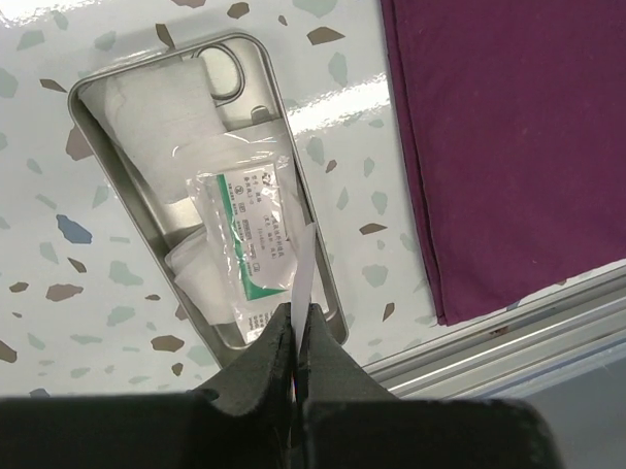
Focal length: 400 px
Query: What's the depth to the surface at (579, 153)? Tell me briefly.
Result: I'd say 10.3 in.
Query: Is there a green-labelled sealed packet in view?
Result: Yes
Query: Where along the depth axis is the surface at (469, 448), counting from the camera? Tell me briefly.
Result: The surface at (469, 448) sits about 1.2 in away.
